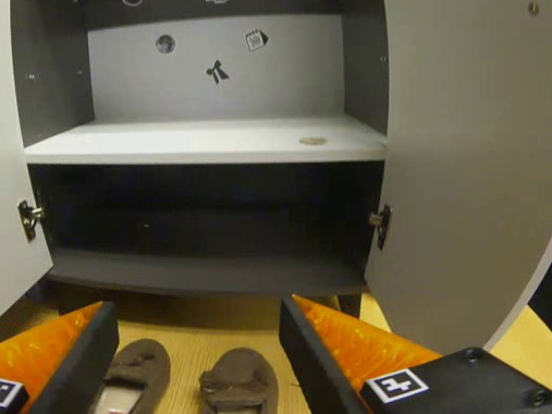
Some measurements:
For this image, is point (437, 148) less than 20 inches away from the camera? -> Yes
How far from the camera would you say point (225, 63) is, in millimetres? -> Somewhere near 579 millimetres.
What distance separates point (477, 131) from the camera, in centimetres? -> I'd say 21.8 centimetres.
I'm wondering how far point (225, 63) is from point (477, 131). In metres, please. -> About 0.493 metres, straight-line.
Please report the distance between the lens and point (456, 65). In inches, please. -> Approximately 8.8 inches.
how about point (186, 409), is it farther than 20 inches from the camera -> No
